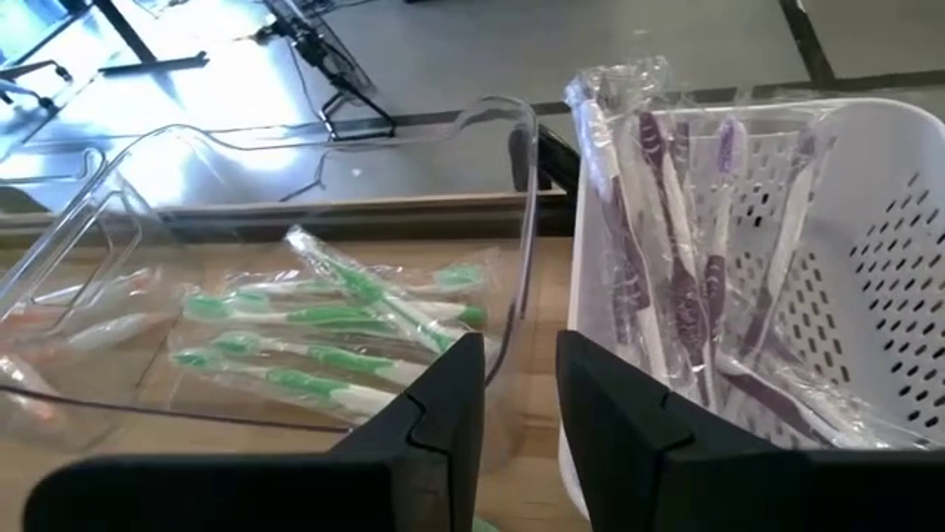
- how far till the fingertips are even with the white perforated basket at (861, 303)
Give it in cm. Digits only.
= 12.2
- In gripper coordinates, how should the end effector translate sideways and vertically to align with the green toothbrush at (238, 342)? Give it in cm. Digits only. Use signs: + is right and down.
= -16.2, +9.2
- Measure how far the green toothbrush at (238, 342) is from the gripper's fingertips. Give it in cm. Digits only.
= 24.8
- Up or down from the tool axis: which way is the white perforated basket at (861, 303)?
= down
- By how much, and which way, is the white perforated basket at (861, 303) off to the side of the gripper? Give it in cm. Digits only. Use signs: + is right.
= +18.1
